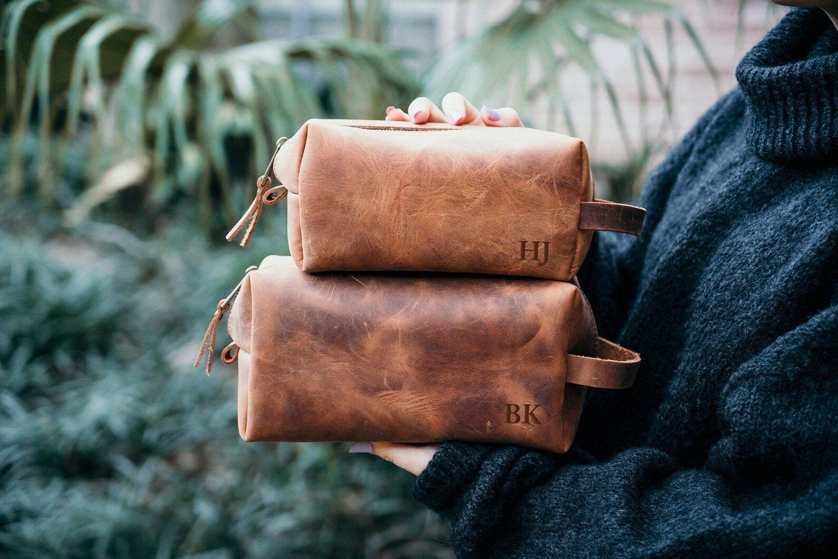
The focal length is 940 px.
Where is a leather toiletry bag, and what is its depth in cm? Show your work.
Pixel: (417, 357)
Edge pixels: (209, 337), (634, 367)
Size in the image = sqrt((634 - 209)^2 + (367 - 337)^2) = 426 px
Physical size: about 28.1 cm
Distance = focal length * physical size / size in the image = 940 * 28.1 / 426 = 62.0 cm
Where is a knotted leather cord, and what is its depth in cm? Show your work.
Pixel: (260, 200)
Edge pixels: (239, 243), (287, 138)
Size in the image = sqrt((287 - 239)^2 + (243 - 138)^2) = 115 px
Physical size: about 8.2 cm
Distance = focal length * physical size / size in the image = 940 * 8.2 / 115 = 67.0 cm
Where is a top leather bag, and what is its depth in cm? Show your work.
Pixel: (438, 199)
Edge pixels: (257, 189), (643, 209)
Size in the image = sqrt((643 - 257)^2 + (209 - 189)^2) = 387 px
Physical size: about 24.7 cm
Distance = focal length * physical size / size in the image = 940 * 24.7 / 387 = 60.0 cm
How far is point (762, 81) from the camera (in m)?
0.632
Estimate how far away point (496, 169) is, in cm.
59.9
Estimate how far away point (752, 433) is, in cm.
56.6
